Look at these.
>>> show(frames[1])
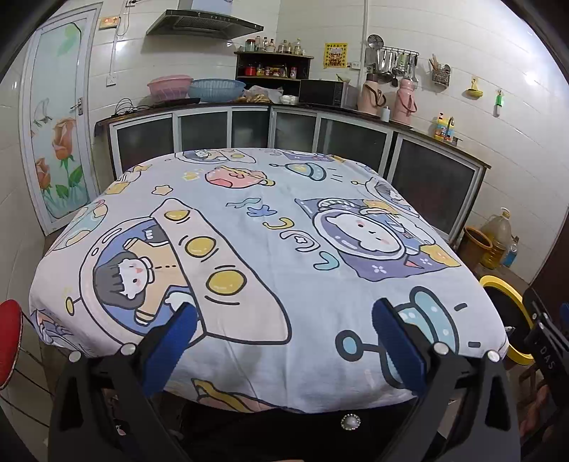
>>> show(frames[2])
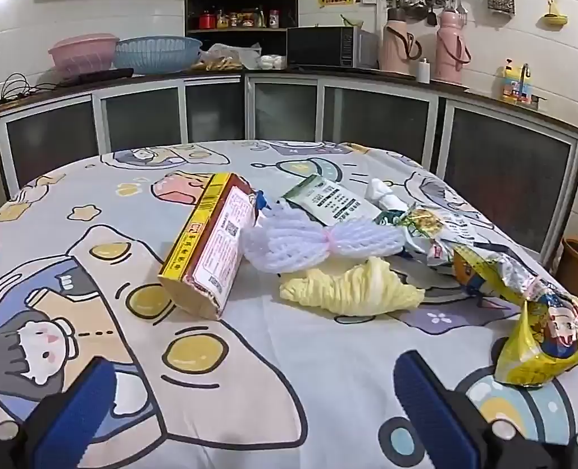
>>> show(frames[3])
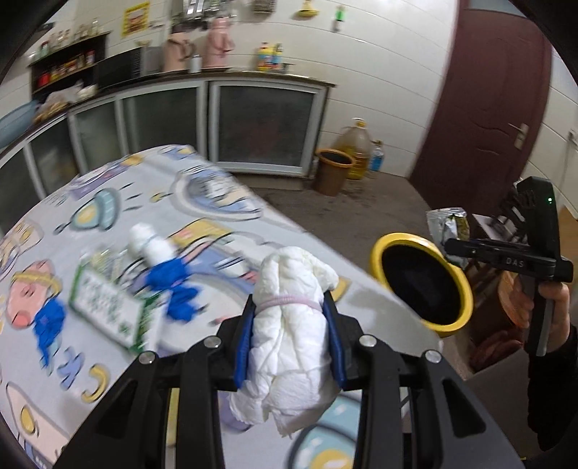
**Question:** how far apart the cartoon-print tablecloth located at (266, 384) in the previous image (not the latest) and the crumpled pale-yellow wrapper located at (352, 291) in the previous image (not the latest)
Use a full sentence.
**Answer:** The cartoon-print tablecloth located at (266, 384) in the previous image (not the latest) and the crumpled pale-yellow wrapper located at (352, 291) in the previous image (not the latest) sit about 0.106 m from each other.

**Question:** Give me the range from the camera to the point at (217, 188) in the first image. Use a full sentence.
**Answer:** By my estimate, the point at (217, 188) in the first image is 0.462 m from the camera.

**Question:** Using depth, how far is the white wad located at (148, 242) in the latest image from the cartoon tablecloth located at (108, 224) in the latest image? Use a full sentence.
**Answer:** The distance from the white wad located at (148, 242) in the latest image to the cartoon tablecloth located at (108, 224) in the latest image is 0.155 m.

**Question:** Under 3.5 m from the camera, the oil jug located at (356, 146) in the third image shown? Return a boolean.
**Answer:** True

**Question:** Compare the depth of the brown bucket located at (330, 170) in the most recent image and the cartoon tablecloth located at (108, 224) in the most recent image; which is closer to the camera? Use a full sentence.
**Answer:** In the depth comparison of the brown bucket located at (330, 170) in the most recent image and the cartoon tablecloth located at (108, 224) in the most recent image, the closer one is the cartoon tablecloth.

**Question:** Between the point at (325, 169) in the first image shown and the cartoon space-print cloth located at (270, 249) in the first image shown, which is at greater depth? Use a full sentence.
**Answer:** Comparing the cartoon space-print cloth located at (270, 249) in the first image shown and the point at (325, 169) in the first image shown, the more distant object is the point at (325, 169) in the first image shown.

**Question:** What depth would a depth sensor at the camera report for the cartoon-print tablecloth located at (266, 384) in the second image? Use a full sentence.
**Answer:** From the lens, the cartoon-print tablecloth located at (266, 384) in the second image is about 0.204 m away.

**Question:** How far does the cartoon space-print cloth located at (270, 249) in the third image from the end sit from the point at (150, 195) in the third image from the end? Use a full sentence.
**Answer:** As the crow flies, the point at (150, 195) in the third image from the end to the cartoon space-print cloth located at (270, 249) in the third image from the end is 0.308 m.

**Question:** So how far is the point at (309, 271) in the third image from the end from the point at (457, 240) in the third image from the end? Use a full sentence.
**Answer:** The Euclidean distance from the point at (309, 271) in the third image from the end to the point at (457, 240) in the third image from the end measures 1.469 m.

